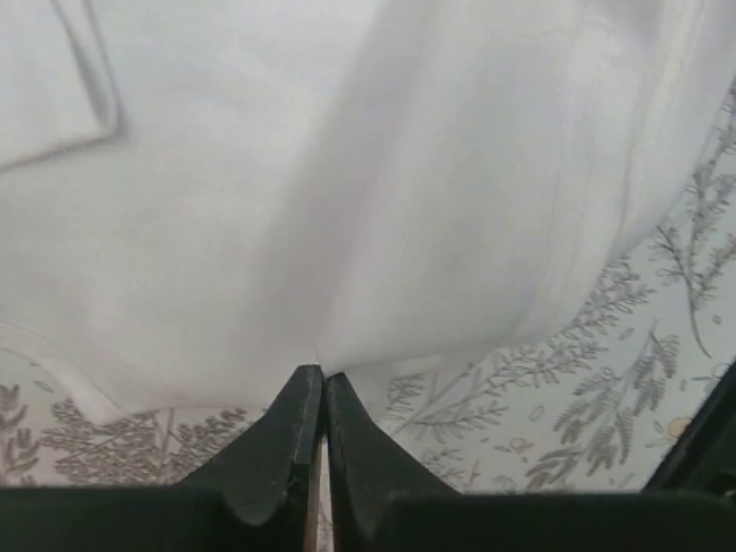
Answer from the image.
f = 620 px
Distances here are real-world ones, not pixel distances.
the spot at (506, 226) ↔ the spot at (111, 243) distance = 13.7 centimetres.
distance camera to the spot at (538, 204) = 17.6 centimetres.
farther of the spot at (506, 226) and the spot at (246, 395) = The spot at (246, 395).
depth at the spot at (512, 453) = 26.3 centimetres.
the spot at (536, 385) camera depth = 24.9 centimetres.
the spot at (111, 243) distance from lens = 21.7 centimetres.
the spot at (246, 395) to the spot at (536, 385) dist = 11.6 centimetres.
